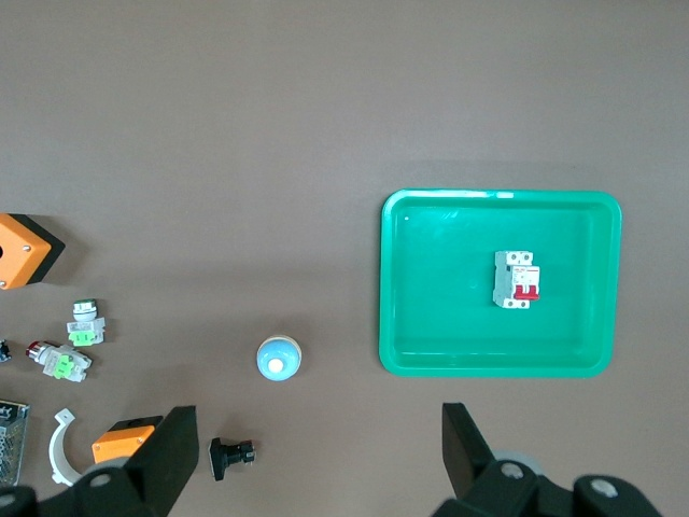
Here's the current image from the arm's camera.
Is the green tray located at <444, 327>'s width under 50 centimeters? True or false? True
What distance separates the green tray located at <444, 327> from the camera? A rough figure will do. It's about 61 centimeters away.
